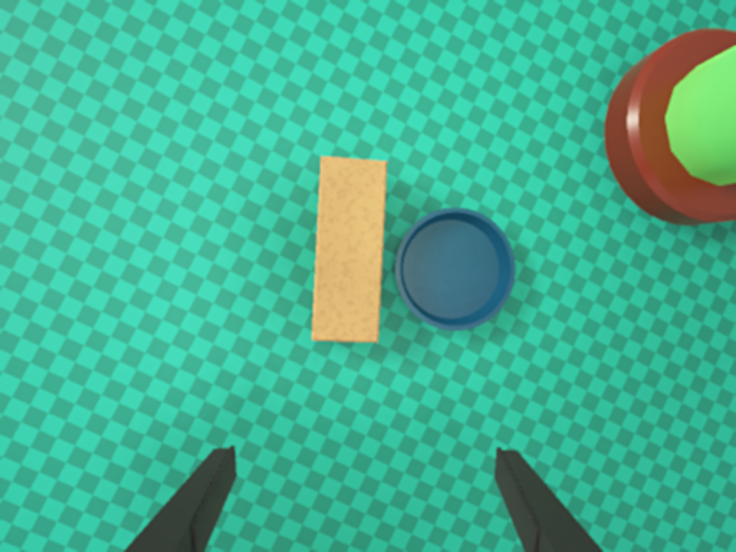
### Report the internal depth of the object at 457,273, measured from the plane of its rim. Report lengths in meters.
0.007 meters.

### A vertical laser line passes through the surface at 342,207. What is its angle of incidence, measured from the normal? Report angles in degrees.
0°.

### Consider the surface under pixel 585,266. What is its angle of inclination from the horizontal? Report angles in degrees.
0°.

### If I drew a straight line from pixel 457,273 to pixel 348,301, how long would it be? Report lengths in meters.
0.056 meters.

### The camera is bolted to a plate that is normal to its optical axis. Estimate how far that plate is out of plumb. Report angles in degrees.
84°.

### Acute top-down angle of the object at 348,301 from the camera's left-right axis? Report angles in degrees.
87°.

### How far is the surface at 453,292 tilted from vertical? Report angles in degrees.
90°.

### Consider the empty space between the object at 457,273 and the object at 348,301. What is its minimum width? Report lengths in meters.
0.007 meters.

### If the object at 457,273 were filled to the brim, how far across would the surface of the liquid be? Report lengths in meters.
0.051 meters.

